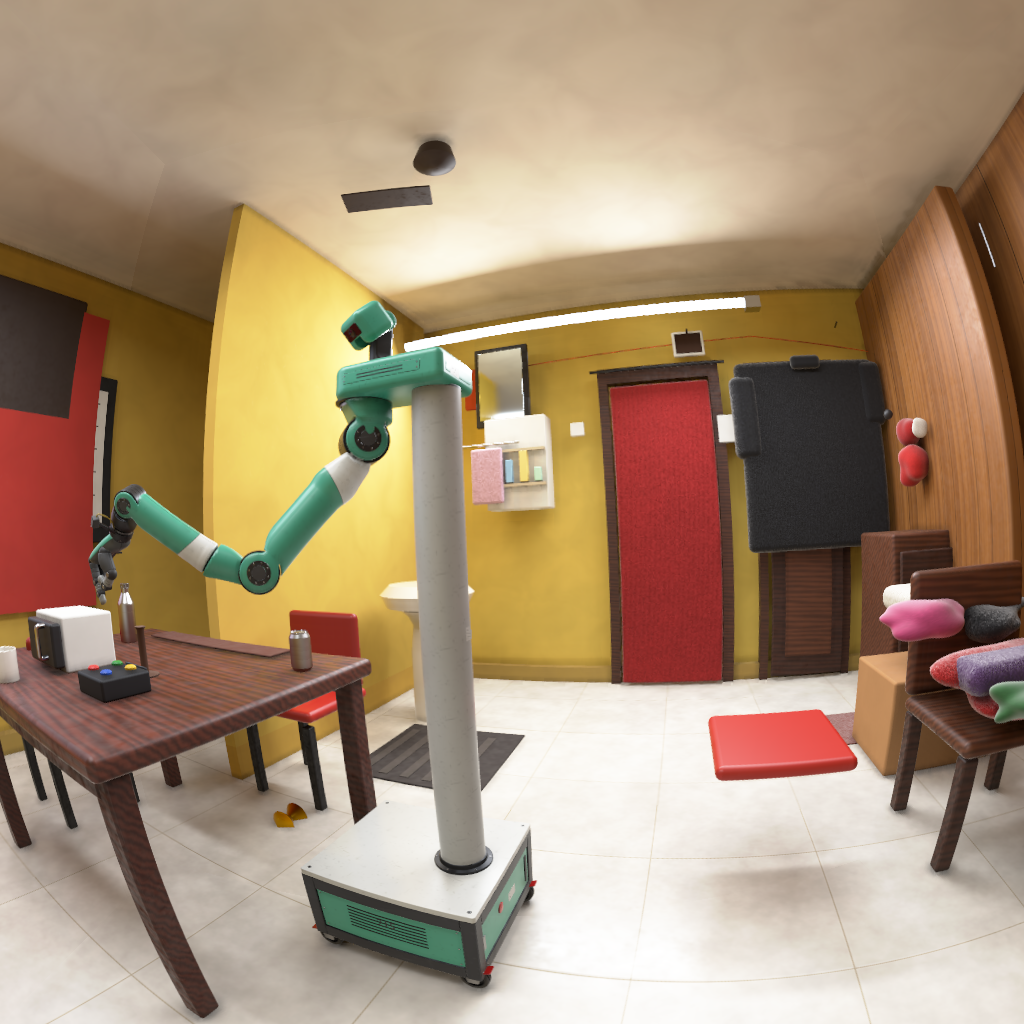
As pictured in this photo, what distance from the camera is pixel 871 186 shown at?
1.992 meters

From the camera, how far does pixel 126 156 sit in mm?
1532

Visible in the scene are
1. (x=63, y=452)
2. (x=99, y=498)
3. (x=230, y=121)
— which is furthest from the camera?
(x=99, y=498)

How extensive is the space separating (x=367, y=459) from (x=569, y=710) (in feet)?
8.247

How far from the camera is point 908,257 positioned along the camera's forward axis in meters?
2.178

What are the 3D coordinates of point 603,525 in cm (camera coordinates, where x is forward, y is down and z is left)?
(387.4, 10.3, -69.7)

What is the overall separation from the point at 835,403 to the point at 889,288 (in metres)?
0.924

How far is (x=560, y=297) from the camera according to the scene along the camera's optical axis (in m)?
3.798

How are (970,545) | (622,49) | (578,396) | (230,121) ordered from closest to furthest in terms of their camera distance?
(622,49) < (230,121) < (970,545) < (578,396)

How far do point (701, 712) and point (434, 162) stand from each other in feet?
10.955

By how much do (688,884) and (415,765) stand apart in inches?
58.93

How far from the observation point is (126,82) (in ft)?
3.652

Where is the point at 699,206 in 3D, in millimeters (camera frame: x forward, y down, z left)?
(2491, -1778, -1091)

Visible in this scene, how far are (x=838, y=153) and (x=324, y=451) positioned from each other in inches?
132.62

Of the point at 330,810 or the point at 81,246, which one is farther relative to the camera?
the point at 81,246

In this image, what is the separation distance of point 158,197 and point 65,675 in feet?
7.803

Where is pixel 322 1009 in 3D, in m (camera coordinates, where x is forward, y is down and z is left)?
(0.776, 1.222, 0.465)

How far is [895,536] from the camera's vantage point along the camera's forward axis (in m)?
2.296

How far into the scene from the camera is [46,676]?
1.037m

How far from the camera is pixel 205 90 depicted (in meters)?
1.329

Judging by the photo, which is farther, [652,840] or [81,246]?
[81,246]

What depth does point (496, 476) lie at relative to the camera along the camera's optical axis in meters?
3.809

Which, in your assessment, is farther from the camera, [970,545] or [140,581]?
[140,581]
